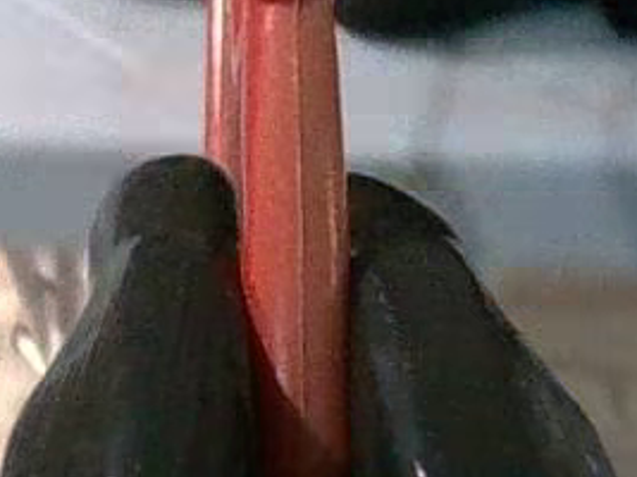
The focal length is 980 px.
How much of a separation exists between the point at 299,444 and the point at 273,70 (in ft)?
0.098

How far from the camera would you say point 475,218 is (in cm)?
31.0

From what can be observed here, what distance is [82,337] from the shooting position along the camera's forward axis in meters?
0.067

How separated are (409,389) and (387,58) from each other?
11.40 inches

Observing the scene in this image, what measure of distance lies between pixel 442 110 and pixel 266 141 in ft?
0.814

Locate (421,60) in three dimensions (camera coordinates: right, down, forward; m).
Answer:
(0.035, -0.062, 0.344)

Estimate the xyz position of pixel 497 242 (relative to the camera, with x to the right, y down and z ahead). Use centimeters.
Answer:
(5.5, 0.1, 31.4)

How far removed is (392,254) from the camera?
7.5 centimetres

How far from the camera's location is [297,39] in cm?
8.0

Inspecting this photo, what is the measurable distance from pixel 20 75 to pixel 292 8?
0.817 feet

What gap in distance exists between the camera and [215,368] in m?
0.063

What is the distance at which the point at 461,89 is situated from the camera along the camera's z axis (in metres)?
0.330

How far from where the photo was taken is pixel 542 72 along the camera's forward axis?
34.3 centimetres

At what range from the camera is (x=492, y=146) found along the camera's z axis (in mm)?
305

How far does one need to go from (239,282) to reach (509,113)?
0.858 feet

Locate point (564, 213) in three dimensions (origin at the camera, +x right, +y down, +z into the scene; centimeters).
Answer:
(7.6, -0.8, 31.5)

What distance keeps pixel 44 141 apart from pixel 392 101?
0.113 meters

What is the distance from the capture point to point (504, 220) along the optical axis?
0.312 meters
